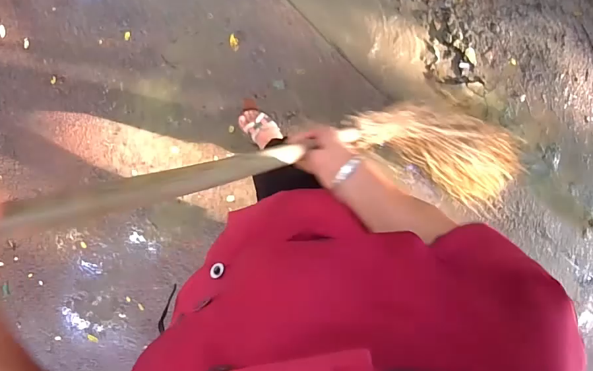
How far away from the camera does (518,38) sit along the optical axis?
1408 millimetres

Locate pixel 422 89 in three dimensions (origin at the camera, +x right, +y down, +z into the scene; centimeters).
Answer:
(47.0, -32.5, 141.0)

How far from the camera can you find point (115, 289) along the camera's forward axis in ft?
4.827

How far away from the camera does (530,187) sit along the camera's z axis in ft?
5.237

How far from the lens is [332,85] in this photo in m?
1.324

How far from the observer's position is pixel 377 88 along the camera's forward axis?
1387 mm

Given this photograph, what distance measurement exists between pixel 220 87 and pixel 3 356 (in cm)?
117.7

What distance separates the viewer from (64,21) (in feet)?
3.950

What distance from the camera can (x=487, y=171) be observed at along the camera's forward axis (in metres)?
1.400

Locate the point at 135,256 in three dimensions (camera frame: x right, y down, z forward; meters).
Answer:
(-0.586, 0.281, 1.433)

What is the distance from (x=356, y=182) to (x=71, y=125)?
1.200 meters

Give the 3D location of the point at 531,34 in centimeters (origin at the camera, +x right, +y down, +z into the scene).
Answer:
(102.2, -54.7, 141.3)

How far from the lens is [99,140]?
1.341m

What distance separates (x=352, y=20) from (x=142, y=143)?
34.26 inches

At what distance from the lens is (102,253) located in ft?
4.674

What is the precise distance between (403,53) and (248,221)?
1070mm

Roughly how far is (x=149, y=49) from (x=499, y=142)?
4.339 feet
